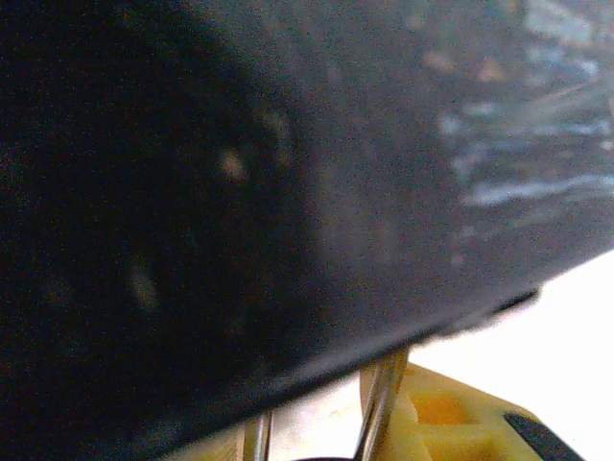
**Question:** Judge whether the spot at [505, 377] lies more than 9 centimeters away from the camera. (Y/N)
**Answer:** Y

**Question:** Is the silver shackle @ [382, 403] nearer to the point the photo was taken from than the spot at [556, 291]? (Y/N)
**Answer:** Y

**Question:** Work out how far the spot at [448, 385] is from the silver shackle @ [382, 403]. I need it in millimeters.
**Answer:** About 13 millimeters apart.

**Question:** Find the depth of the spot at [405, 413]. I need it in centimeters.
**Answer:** 6.6 centimeters from the camera.

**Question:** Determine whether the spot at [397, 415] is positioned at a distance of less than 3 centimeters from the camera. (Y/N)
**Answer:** N

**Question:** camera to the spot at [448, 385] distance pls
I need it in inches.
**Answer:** The depth is 2.8 inches.

